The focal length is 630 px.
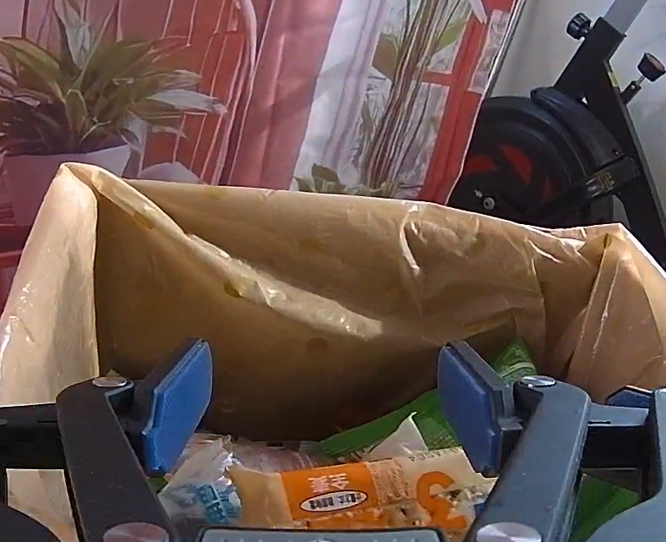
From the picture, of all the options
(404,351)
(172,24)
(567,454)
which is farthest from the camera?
(172,24)

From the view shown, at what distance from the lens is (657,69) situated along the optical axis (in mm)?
1018

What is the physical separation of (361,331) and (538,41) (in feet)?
4.511

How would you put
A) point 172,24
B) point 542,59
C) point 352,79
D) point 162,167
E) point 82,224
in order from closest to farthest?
point 82,224 → point 172,24 → point 162,167 → point 352,79 → point 542,59

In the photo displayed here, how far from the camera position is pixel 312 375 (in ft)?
1.081

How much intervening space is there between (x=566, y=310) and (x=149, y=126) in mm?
471

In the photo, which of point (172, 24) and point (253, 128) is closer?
point (172, 24)

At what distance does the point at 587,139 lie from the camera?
1145 mm

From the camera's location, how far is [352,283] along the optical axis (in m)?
0.317

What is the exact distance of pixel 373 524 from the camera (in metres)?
0.207

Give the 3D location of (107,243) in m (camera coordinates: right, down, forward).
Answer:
(-0.105, -0.012, 0.282)

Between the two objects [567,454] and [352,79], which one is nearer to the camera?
[567,454]

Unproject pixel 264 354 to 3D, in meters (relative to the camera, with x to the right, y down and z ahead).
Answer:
(-0.035, 0.043, 0.321)

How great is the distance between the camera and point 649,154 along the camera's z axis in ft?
4.299

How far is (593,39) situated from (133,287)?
1.092 m

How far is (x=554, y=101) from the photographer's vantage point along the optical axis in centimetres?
118.0

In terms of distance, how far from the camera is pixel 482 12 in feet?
2.978

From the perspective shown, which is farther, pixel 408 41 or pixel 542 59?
pixel 542 59

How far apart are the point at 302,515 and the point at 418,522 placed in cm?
4.3

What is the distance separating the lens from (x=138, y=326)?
310 mm

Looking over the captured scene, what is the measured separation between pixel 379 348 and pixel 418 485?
0.367 ft

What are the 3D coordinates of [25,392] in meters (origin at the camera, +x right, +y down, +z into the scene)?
(-0.086, 0.036, 0.161)

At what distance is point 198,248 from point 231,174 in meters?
0.496
